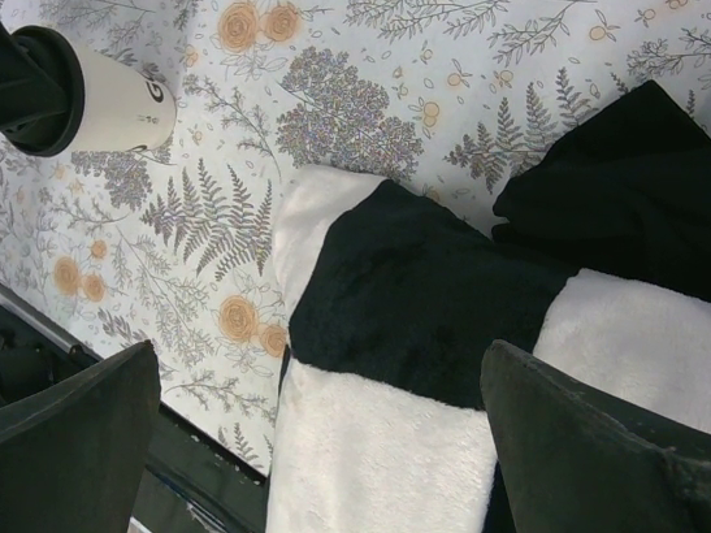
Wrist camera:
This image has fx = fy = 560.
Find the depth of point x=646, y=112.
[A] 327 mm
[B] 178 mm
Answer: A
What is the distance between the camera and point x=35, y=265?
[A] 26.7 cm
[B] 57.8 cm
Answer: B
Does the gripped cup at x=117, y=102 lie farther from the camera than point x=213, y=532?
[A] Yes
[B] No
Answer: B
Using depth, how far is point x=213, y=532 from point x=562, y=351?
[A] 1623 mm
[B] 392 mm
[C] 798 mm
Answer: B
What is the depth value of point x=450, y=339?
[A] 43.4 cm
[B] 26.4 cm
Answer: B
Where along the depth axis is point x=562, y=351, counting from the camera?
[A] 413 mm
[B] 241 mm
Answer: B
